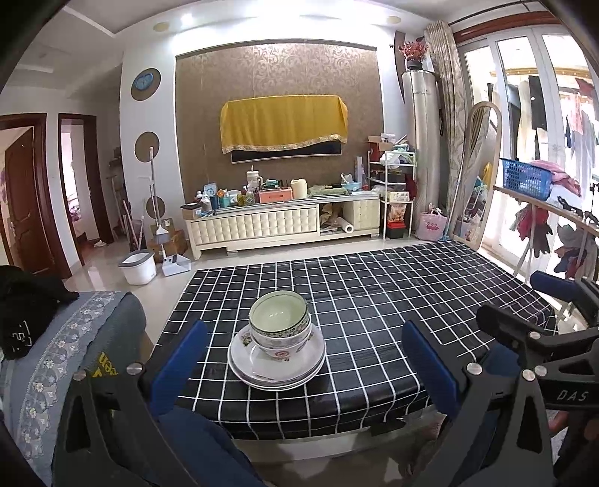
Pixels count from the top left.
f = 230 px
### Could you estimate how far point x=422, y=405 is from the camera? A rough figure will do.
1 foot

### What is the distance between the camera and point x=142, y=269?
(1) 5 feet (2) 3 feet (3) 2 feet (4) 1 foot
1

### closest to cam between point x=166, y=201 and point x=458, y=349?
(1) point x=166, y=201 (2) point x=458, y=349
2

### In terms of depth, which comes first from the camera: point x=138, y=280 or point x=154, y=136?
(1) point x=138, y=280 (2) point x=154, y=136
1

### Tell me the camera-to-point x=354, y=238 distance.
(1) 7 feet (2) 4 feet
1

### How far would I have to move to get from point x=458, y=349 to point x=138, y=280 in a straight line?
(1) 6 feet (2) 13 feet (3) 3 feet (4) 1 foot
1

